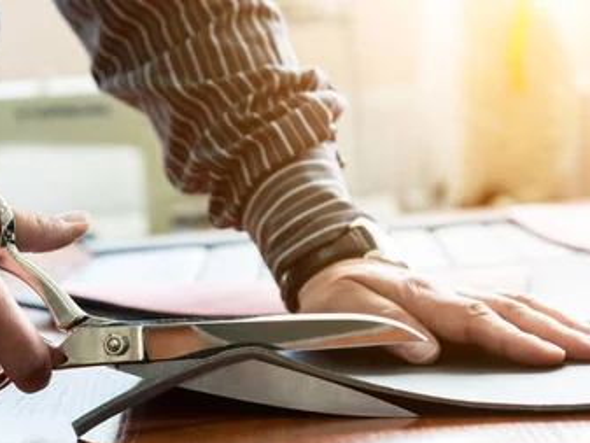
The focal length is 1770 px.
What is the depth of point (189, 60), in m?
1.15
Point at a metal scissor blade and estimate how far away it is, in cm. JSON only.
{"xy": [275, 335], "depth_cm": 86.4}
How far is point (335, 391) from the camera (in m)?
0.85
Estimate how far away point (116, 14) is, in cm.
118.7
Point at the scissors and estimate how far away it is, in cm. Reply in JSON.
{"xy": [154, 335], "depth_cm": 87.3}
